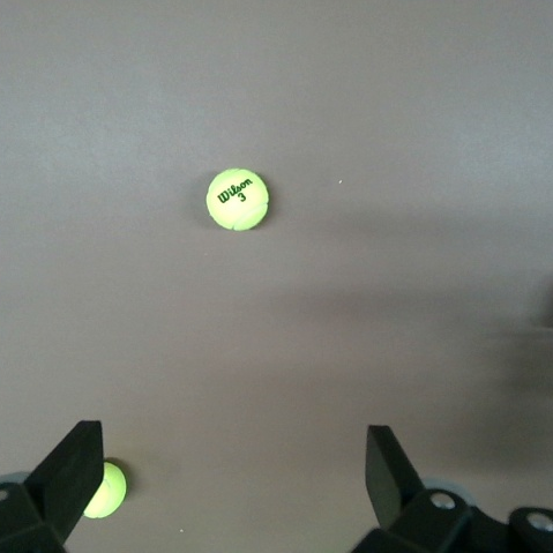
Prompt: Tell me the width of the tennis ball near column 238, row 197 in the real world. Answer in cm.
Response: about 6.7 centimetres

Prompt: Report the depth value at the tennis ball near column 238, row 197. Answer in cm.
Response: about 47.7 centimetres

